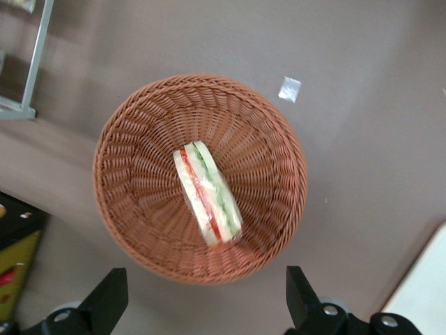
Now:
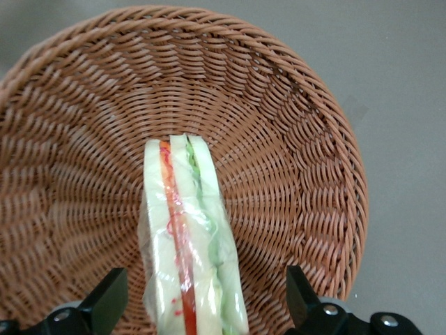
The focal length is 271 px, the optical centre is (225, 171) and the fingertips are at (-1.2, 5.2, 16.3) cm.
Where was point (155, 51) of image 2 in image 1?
[187, 95]
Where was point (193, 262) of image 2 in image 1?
[211, 207]
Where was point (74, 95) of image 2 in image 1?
[144, 120]
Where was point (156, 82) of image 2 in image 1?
[189, 108]
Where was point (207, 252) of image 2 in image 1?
[216, 201]
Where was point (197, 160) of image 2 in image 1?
[202, 155]
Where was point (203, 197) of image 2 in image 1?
[209, 175]
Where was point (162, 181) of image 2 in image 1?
[187, 173]
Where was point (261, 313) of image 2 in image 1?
[266, 224]
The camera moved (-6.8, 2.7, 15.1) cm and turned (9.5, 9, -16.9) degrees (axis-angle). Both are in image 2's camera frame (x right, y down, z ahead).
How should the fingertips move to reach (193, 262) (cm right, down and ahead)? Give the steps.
Same point in image 1: (211, 207)
Lens distortion: small
Corrected for the turn = (211, 207) rotated by (-9.5, -9, 16.9) degrees = (149, 243)
Parallax in x = 149 − 193 = -44 px
Pixels from centre = 149 − 225 = -76 px
Depth = (focal length × move right − pixels from centre × move ahead) ÷ parallax = (271 × (-6.8) − (-76) × 15.1) ÷ (-44) = (-1842.8 − (-1147.6)) ÷ (-44) = -695.2 ÷ (-44) = 15.8 cm
Right of the camera = (x − centre x) × depth ÷ focal length = (193 − 225) × 15.8 ÷ 271 = -1.9 cm
Down from the camera = (y − centre y) × depth ÷ focal length = (262 − 171) × 15.8 ÷ 271 = 5.3 cm
Offset = (right, down, depth) − fingertips = (-1.9, 5.3, 15.8) − (-1.2, 5.2, 16.3) = (-0.7, 0.1, -0.5) cm
Is that point where the fingertips would close? yes
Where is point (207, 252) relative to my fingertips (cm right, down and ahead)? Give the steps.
Same point in image 1: (216, 201)
Lens distortion: small
Corrected for the turn = (216, 201) rotated by (-9.5, -9, 16.9) degrees = (157, 238)
Parallax in x = 157 − 207 = -50 px
Pixels from centre = 157 − 225 = -68 px
Depth = (focal length × move right − pixels from centre × move ahead) ÷ parallax = (271 × (-6.8) − (-68) × 15.1) ÷ (-50) = (-1842.8 − (-1026.8)) ÷ (-50) = -816 ÷ (-50) = 16.3 cm
Right of the camera = (x − centre x) × depth ÷ focal length = (207 − 225) × 16.3 ÷ 271 = -1.1 cm
Down from the camera = (y − centre y) × depth ÷ focal length = (252 − 171) × 16.3 ÷ 271 = 4.9 cm
Offset = (right, down, depth) − fingertips = (-1.1, 4.9, 16.3) − (-1.2, 5.2, 16.3) = (0.1, -0.3, 0.0) cm
Is that point where the fingertips would close? yes
